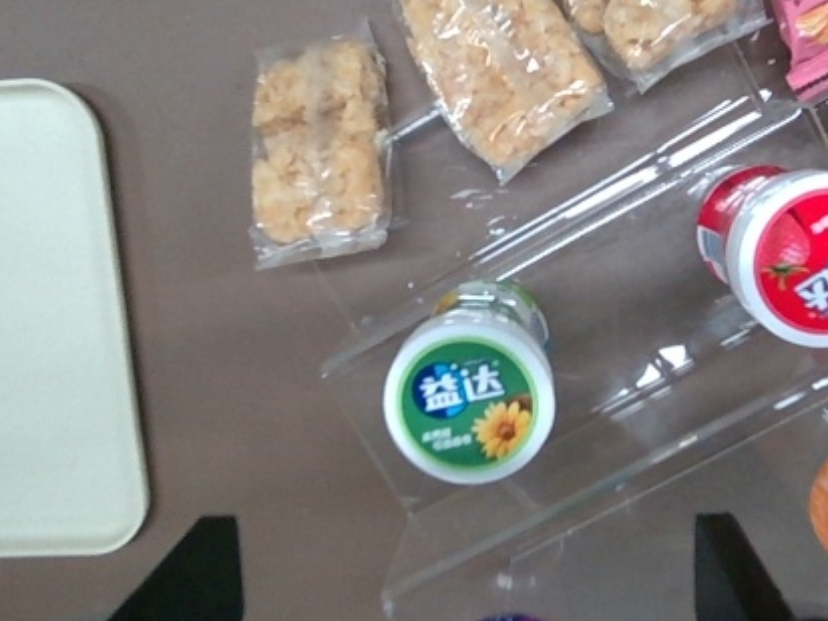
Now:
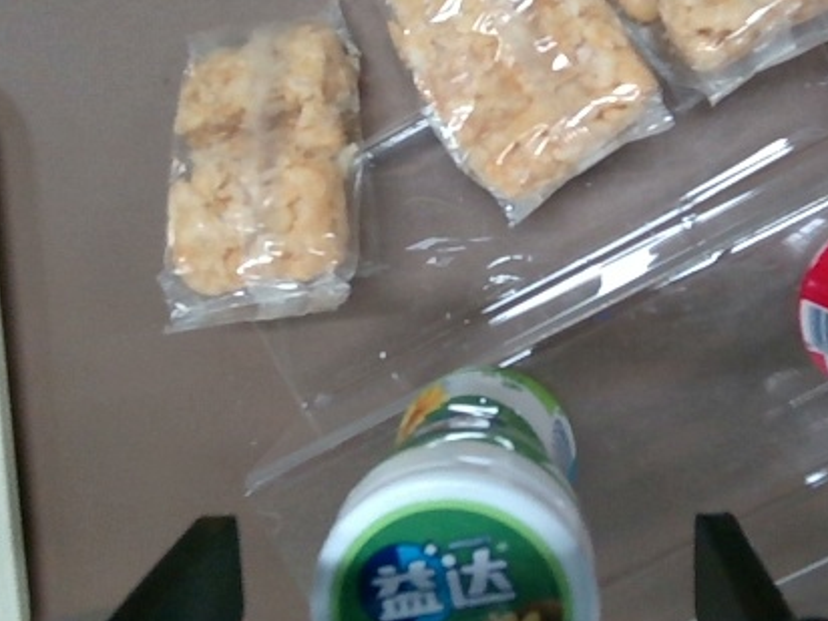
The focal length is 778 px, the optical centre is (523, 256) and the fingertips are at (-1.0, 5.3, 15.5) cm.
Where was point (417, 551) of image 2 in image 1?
[446, 367]
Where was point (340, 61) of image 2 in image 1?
[371, 68]
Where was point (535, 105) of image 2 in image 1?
[516, 97]
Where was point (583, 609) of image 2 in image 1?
[544, 399]
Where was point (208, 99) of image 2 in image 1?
[276, 100]
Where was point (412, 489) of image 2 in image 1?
[441, 332]
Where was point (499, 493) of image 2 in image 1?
[493, 333]
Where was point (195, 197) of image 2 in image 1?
[272, 172]
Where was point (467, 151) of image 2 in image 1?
[468, 132]
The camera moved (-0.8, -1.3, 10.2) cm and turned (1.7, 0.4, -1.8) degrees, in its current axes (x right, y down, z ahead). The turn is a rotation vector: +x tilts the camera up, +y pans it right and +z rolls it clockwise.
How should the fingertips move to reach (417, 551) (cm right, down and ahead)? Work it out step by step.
Match in image 1: (446, 367)
Lens distortion: small
With the camera's turn undone = (446, 367) rotated by (-1.7, -0.4, 1.8) degrees = (436, 388)
Disparity in y = 388 - 551 = -163 px
Pixels from centre = 388 - 256 = 132 px
Depth = (focal length * move down - pixels from centre * move ahead) / disparity = (778 * (-1.3) - 132 * 10.2) / (-163) = (-1011.4 - 1346.4) / (-163) = -2357.8 / (-163) = 14.5 cm
Right of the camera = (x - centre x) * depth / focal length = (417 - 523) * 14.5 / 778 = -2.0 cm
Down from the camera = (y - centre y) * depth / focal length = (551 - 256) * 14.5 / 778 = 5.5 cm
From the fingertips = (right, down, depth) - fingertips = (-2.0, 5.5, 14.5) - (-1.0, 5.3, 15.5) = (-1.0, 0.2, -1.0) cm
Is that point where the fingertips would close? yes
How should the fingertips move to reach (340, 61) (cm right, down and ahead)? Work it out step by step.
Match in image 1: (371, 68)
Lens distortion: small
With the camera's turn undone = (371, 68) rotated by (-1.7, -0.4, 1.8) degrees = (372, 87)
Disparity in x = 372 - 340 = 32 px
Pixels from centre = 372 - 523 = -151 px
Depth = (focal length * move right - pixels from centre * move ahead) / disparity = (778 * (-0.8) - (-151) * 10.2) / 32 = (-622.4 - (-1540.2)) / 32 = 917.8 / 32 = 28.7 cm
Right of the camera = (x - centre x) * depth / focal length = (340 - 523) * 28.7 / 778 = -6.8 cm
Down from the camera = (y - centre y) * depth / focal length = (61 - 256) * 28.7 / 778 = -7.2 cm
From the fingertips = (right, down, depth) - fingertips = (-6.8, -7.2, 28.7) - (-1.0, 5.3, 15.5) = (-5.8, -12.5, 13.2) cm
Is that point where the fingertips would close? no
